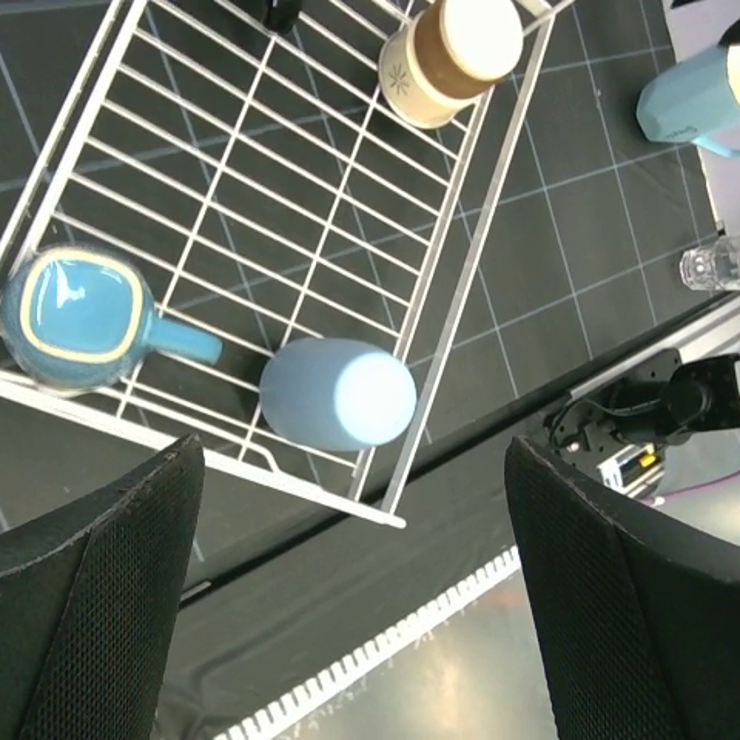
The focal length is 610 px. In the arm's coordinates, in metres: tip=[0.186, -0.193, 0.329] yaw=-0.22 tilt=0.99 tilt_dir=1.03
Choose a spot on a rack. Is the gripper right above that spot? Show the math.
Rack: pixel (233, 154)
Going straight down, the gripper lands at: (167, 416)
Offset right in the picture ≈ 0.045 m
Offset up in the picture ≈ 0.197 m
Picture right, in the arm's axes = (cos(yaw), sin(yaw)) = (cos(-0.22), sin(-0.22)) = (0.976, -0.218)
Picture up, in the arm's axes = (-sin(yaw), cos(yaw)) = (0.218, 0.976)
Move = offset right × picture right + offset up × picture up = 0.045 × (0.976, -0.218) + 0.197 × (0.218, 0.976) = (0.087, 0.182) m
Target = tip + move = (0.186, -0.193) + (0.087, 0.182) = (0.273, -0.011) m
Length of the move = √(0.087² + 0.182²) = 0.202 m
Lined up (within 0.02 m)? 0.202 ≥ 0.02, so no
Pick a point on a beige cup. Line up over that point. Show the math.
Beige cup: pixel (460, 47)
Going straight down, the gripper lands at: (167, 416)
Offset right in the picture ≈ 0.161 m
Offset up in the picture ≈ 0.241 m
Picture right, in the arm's axes = (cos(yaw), sin(yaw)) = (cos(-0.22), sin(-0.22)) = (0.976, -0.218)
Picture up, in the arm's axes = (-sin(yaw), cos(yaw)) = (0.218, 0.976)
Move = offset right × picture right + offset up × picture up = 0.161 × (0.976, -0.218) + 0.241 × (0.218, 0.976) = (0.210, 0.200) m
Target = tip + move = (0.186, -0.193) + (0.210, 0.200) = (0.396, 0.007) m
Length of the move = √(0.210² + 0.200²) = 0.290 m
Lined up before moving (within 0.02 m)? 0.290 ≥ 0.02, so no
